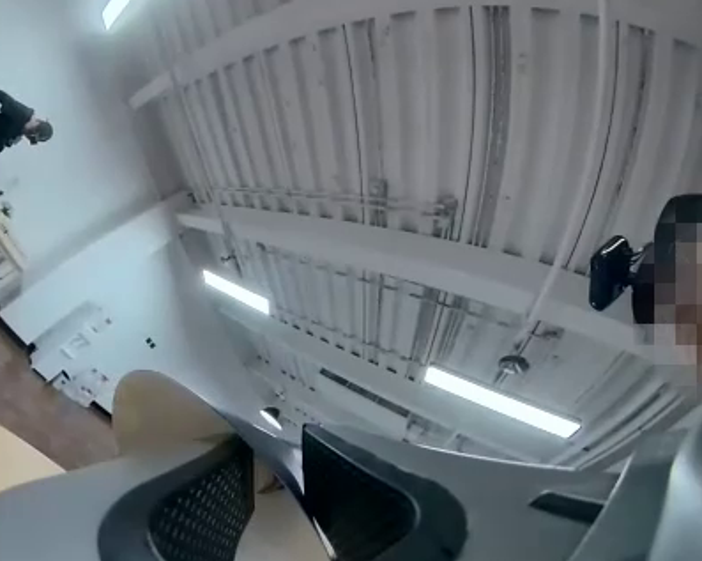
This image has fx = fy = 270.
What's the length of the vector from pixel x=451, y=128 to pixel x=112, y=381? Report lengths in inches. 191.8 in
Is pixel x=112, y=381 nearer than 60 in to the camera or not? no
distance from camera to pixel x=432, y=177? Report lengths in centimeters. 178.7 cm
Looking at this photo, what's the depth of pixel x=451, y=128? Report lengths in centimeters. 153.7 cm
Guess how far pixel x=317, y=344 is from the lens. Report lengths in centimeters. 367.7 cm
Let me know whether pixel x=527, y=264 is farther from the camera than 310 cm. no
